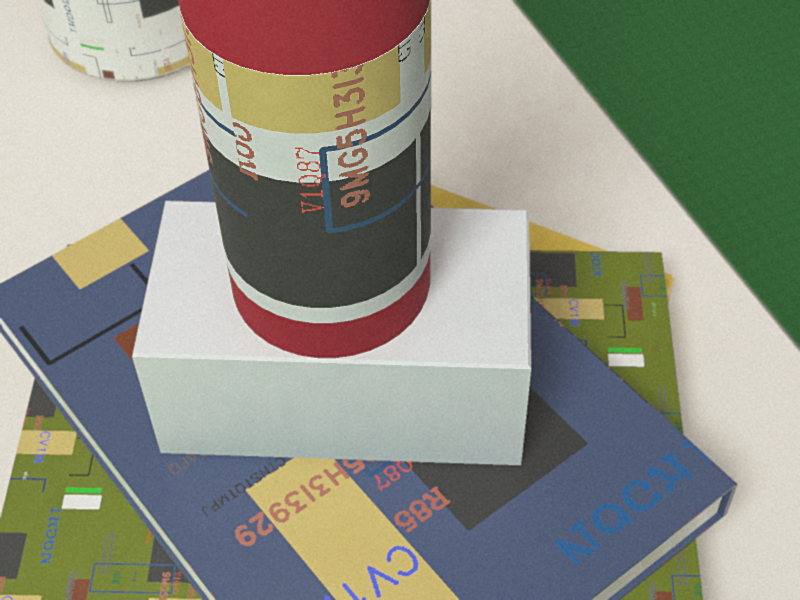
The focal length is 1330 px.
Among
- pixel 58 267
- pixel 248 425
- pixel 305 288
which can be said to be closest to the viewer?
pixel 305 288

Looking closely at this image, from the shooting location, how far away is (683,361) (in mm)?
447

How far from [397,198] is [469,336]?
5.4cm

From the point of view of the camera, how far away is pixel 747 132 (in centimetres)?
155.3

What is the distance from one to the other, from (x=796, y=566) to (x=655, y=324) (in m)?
0.085

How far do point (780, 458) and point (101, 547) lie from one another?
0.694 ft

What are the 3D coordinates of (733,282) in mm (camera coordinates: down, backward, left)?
(-6, -467, -117)

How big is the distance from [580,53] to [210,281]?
4.431 ft

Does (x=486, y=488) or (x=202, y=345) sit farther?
(x=486, y=488)

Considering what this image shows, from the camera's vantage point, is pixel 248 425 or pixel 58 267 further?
pixel 58 267

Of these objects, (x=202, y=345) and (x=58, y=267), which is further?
(x=58, y=267)

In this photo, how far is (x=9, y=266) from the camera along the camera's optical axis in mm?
477

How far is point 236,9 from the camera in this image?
0.830 feet

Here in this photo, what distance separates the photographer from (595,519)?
36.3 cm

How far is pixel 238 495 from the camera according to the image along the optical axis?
36.9cm

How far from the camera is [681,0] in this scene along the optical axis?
170.2 centimetres

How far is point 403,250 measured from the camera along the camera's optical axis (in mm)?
318

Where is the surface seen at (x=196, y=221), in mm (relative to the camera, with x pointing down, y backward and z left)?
(-22, -368, 56)

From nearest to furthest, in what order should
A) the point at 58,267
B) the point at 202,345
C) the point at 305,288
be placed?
the point at 305,288 → the point at 202,345 → the point at 58,267

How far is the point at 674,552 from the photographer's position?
37.5 cm

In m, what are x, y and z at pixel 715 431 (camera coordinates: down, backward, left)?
(0.042, -0.429, -0.102)

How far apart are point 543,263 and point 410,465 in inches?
3.96
